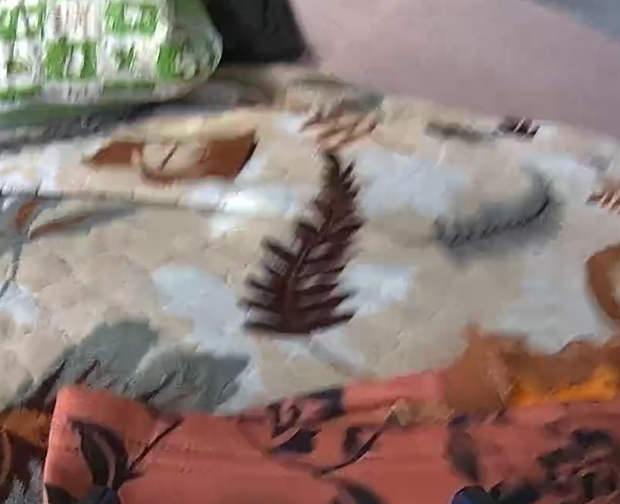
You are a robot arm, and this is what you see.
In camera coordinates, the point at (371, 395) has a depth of 19.2 centimeters.
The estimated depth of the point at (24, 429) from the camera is 16.1 centimeters.
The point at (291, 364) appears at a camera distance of 22.2 centimeters.
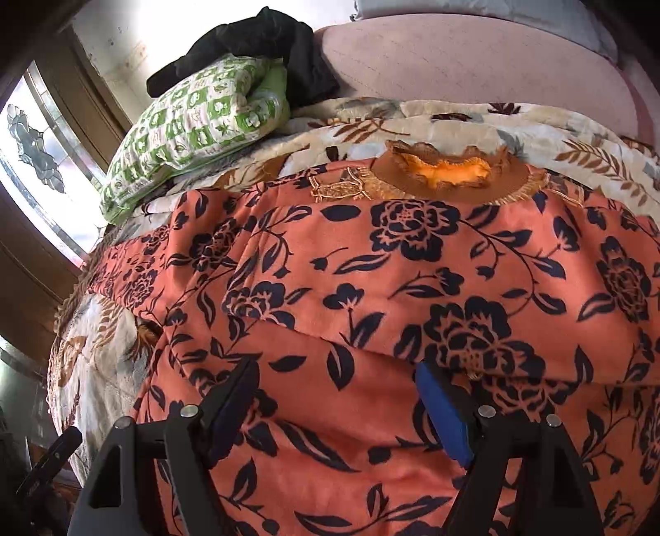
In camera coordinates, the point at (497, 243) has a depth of 15.3 centimeters.
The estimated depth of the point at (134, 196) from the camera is 37.8 centimeters.
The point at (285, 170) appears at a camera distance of 29.0 centimeters.
